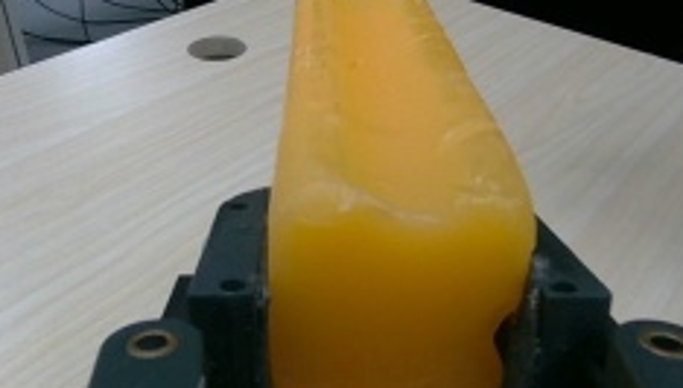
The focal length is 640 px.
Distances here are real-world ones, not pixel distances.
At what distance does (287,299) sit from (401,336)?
0.014 m

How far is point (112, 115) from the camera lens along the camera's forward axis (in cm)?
43.8

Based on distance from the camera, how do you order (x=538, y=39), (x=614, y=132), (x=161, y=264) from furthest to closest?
(x=538, y=39) → (x=614, y=132) → (x=161, y=264)

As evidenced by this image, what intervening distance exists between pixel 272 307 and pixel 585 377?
0.038 meters

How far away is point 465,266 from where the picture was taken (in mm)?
73

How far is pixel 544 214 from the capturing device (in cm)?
37.4

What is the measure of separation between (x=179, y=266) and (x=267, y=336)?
257 mm

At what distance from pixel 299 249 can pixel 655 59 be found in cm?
57.7

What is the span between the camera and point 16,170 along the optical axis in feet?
1.243

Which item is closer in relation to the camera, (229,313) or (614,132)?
(229,313)

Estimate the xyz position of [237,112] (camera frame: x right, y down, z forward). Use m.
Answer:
(-0.074, -0.058, 0.450)

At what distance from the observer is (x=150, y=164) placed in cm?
39.1

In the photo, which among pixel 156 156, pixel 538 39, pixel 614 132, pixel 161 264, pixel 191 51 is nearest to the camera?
pixel 161 264

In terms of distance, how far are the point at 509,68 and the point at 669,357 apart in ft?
1.619

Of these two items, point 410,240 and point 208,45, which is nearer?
point 410,240

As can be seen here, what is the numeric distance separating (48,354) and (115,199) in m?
0.112

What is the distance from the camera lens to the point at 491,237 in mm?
73

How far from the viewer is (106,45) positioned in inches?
20.85

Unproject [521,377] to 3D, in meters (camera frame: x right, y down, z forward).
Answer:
(0.022, 0.022, 0.078)

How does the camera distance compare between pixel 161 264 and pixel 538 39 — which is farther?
pixel 538 39

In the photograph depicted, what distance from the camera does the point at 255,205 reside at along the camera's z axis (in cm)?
9.9

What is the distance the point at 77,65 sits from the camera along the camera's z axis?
1.622ft

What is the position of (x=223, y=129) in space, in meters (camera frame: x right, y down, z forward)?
(-0.081, -0.044, 0.430)
